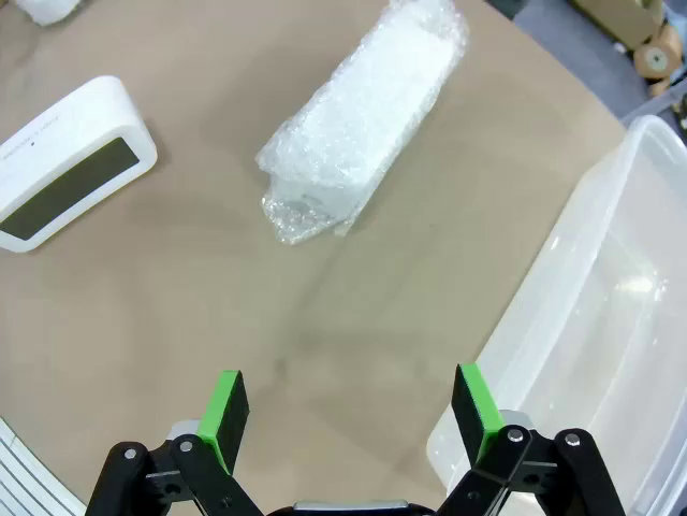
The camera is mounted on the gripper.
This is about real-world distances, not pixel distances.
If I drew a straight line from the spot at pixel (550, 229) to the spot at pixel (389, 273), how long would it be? 15.0 centimetres
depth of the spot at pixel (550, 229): 30.0 centimetres
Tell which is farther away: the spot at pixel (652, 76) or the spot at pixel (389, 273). the spot at pixel (652, 76)
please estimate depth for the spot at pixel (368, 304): 26.8 centimetres
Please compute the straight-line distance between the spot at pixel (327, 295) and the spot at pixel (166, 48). 24.6 centimetres
